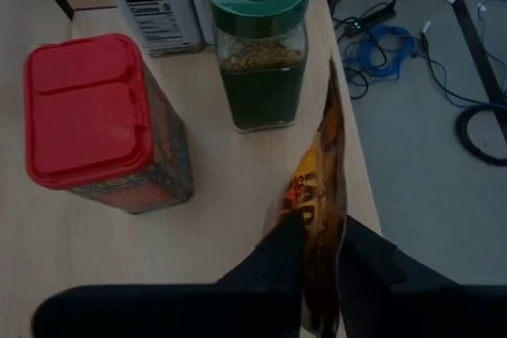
Q: Euclidean distance, fingertips → the red tin near column 97, row 122, in centimeters? Round it. Number only.
A: 10
Q: Could you tell me how far to the left or right the green-capped jar near column 260, row 61 is from the fingers, in centimeters? Round it. Number only. Positive means right.
A: -2
Q: how far forward along the gripper's axis is the green-capped jar near column 260, row 61 relative to the finger tips
Use centimeters. Round it. Number only.
A: 5
